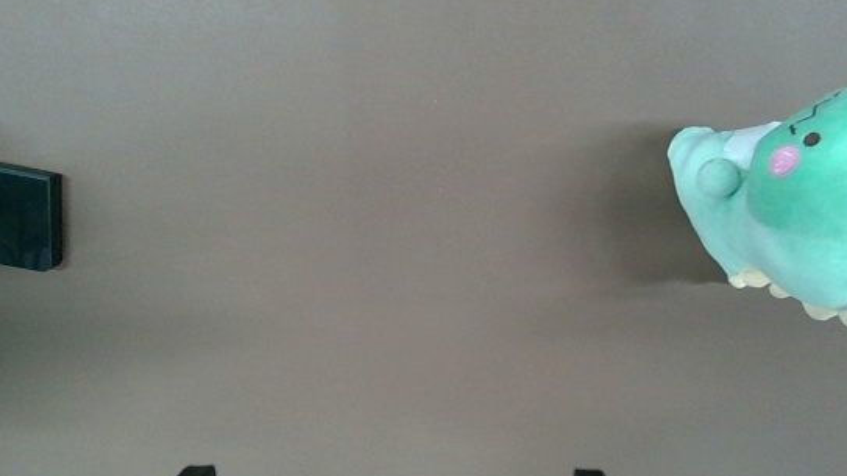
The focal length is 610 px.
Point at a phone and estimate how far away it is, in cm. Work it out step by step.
Location: (10, 213)
Endpoints: (11, 164), (11, 266)
Span in the image = 266 - 164 = 102 px
Physical span: about 8.6 cm
Depth = focal length * physical span / span in the image = 610 * 8.6 / 102 = 51.4 cm
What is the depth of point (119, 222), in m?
0.505
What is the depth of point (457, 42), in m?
0.454
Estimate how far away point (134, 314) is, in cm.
53.1
